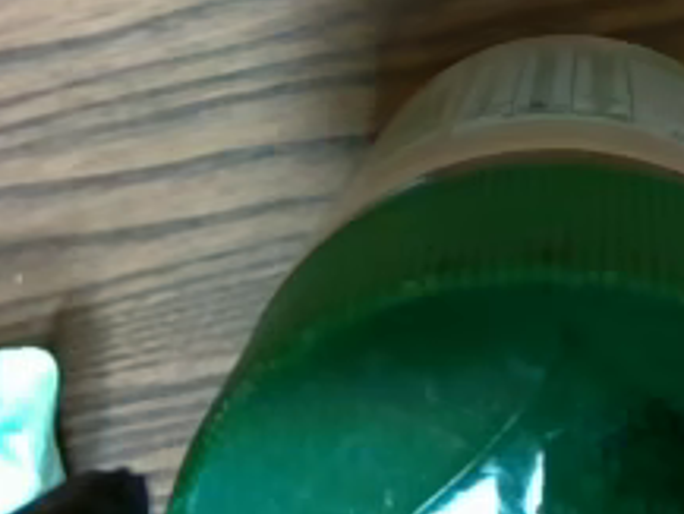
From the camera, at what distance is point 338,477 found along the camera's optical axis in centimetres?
8.6

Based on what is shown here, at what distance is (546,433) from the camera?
81 millimetres

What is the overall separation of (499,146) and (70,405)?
12.1cm

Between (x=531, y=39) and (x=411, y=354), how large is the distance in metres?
0.083

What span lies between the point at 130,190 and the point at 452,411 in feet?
0.347

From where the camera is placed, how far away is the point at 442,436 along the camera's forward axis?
0.273 ft

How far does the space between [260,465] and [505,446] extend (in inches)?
0.79

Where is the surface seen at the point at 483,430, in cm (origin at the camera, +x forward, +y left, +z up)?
(8.2, -1.1, -1.4)

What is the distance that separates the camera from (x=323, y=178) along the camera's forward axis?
0.549 ft

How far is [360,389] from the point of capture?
0.272 feet

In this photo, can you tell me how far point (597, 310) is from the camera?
0.075 m

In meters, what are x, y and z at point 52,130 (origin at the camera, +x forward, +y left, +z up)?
(0.175, 0.045, 0.021)

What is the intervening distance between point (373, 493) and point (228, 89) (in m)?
0.093

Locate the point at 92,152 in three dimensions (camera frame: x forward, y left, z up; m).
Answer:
(0.175, 0.038, 0.017)

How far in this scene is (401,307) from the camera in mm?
80

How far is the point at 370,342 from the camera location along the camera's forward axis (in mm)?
81

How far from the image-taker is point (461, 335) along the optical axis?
0.259 feet

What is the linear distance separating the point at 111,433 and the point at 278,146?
0.064m
